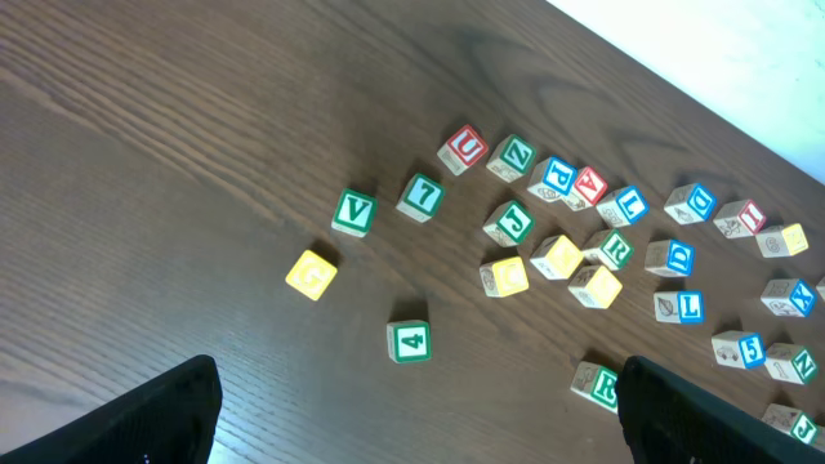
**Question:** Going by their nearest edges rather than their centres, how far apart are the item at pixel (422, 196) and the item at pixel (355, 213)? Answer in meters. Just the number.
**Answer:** 0.020

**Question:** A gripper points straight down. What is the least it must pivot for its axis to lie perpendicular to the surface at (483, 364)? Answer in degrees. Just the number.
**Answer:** 0

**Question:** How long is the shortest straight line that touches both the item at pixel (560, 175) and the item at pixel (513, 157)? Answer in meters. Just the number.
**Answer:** 0.014

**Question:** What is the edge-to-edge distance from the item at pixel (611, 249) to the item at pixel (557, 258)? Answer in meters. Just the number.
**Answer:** 0.022

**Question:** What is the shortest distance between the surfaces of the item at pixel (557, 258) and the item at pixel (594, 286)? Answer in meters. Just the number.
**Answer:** 0.016

